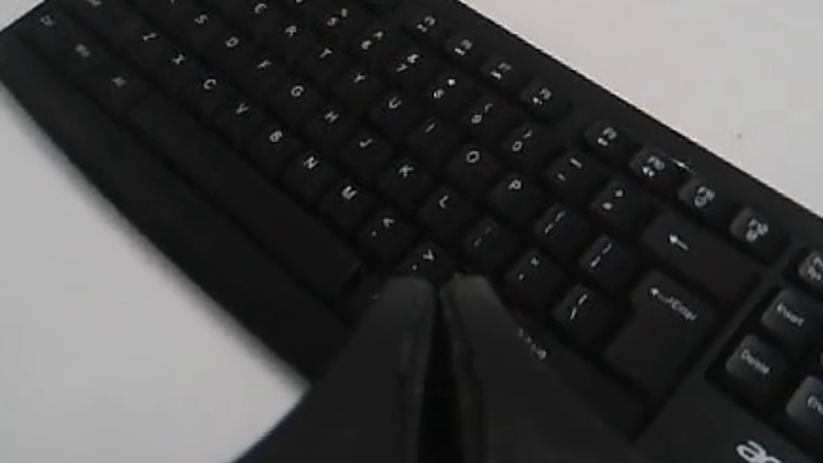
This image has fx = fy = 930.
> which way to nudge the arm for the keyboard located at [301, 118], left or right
Left
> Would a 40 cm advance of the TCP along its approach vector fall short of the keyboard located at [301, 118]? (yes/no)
No
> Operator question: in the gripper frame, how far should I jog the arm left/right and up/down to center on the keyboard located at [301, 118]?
Left 4.4 cm and down 4.0 cm
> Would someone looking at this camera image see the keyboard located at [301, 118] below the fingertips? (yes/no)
No
